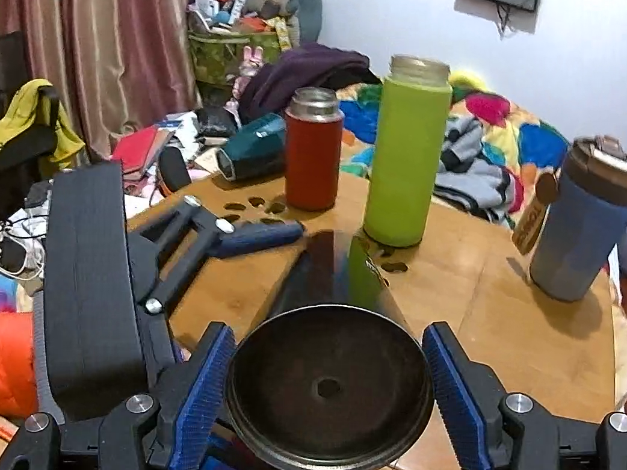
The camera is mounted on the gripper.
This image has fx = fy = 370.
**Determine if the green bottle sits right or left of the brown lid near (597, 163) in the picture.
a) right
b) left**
b

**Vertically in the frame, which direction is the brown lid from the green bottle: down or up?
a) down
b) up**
a

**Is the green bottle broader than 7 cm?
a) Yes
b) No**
b

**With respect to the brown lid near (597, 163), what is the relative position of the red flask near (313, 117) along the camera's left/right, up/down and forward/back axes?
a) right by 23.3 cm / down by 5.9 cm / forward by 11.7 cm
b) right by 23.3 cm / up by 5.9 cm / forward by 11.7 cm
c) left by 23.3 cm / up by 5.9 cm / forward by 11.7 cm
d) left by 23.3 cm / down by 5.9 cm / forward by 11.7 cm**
c

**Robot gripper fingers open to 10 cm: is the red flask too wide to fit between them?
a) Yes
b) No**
b

